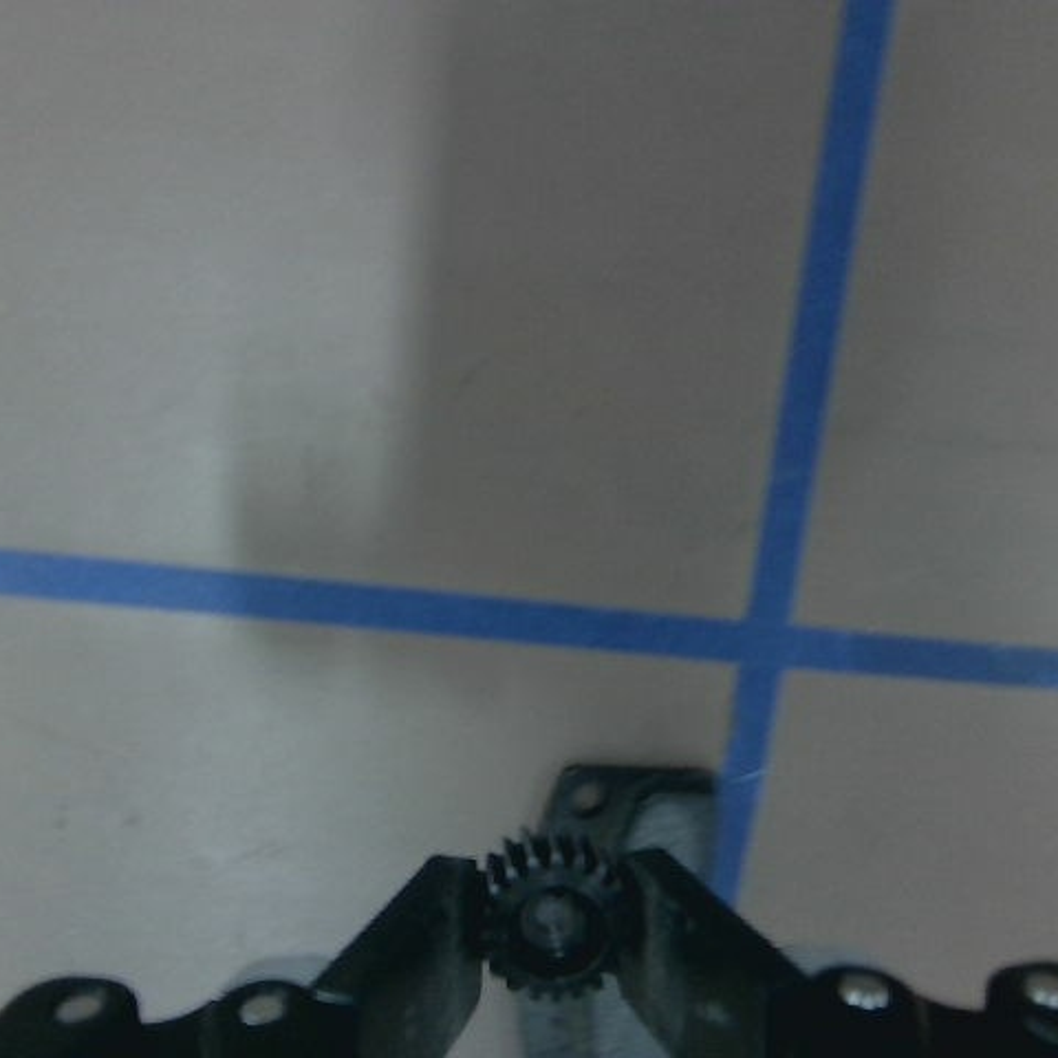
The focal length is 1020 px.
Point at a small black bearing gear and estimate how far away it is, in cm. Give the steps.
Position in the image: (558, 904)
Endpoints: (486, 915), (629, 915)
Size in the image = 629 − 486 = 143 px
Real size ≈ 1.9 cm
Depth = focal length × real size ÷ size in the image = 1020 × 1.9 ÷ 143 = 13.6 cm
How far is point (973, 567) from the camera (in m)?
0.225
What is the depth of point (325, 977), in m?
0.111
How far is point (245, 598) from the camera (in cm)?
21.2
